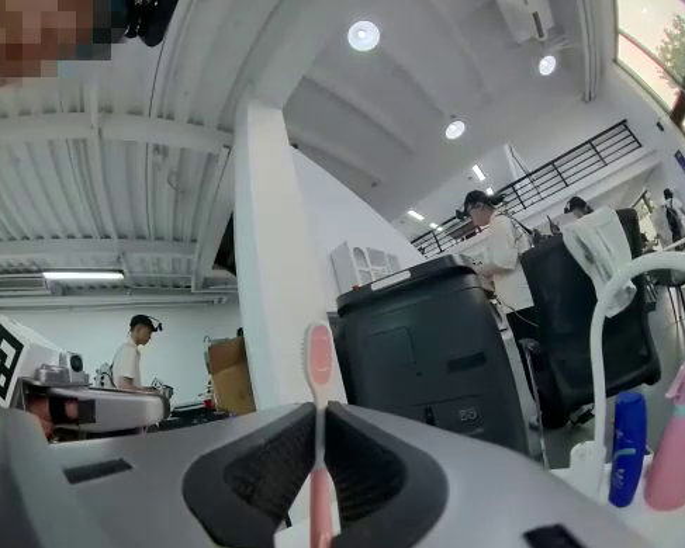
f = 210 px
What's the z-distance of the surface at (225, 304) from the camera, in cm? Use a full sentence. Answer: Looking through the camera, the surface at (225, 304) is about 378.8 centimetres away.
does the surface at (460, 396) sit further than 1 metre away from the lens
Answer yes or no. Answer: no
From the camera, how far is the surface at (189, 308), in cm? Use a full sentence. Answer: The range from the camera to the surface at (189, 308) is 330.5 centimetres.
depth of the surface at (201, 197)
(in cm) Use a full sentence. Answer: The distance from the camera to the surface at (201, 197) is 191.8 centimetres.
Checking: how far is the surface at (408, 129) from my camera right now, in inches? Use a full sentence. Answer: From where the picture was taken, the surface at (408, 129) is about 191.4 inches away.
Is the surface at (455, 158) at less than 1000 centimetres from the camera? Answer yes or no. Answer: yes
